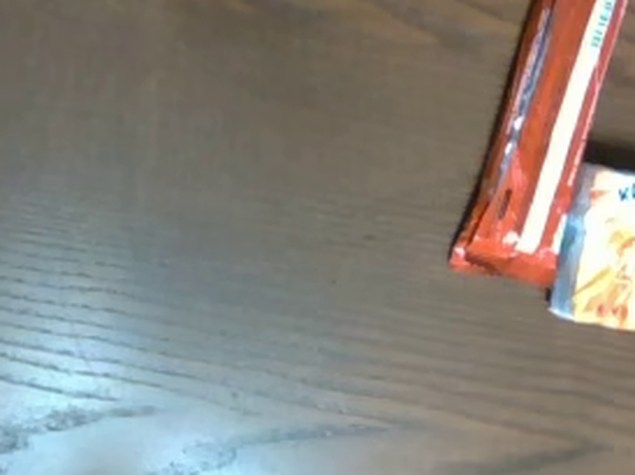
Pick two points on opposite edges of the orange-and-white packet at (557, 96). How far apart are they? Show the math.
Physical size ≈ 4.0 cm
Endpoints: (510, 82), (595, 107)
Size in pixels = sqrt((595 - 510)^2 + (107 - 82)^2) = 89 px
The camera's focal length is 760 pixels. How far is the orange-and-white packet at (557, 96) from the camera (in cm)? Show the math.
Depth = focal length * physical size / size in pixels = 760 * 4.0 / 89 = 34.2 cm
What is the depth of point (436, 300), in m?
0.361
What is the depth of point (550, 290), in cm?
37.2
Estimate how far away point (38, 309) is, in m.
0.325
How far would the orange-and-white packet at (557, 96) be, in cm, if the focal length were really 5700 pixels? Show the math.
Depth = focal length * physical size / size in pixels = 5700 * 4.0 / 89 = 256.2 cm
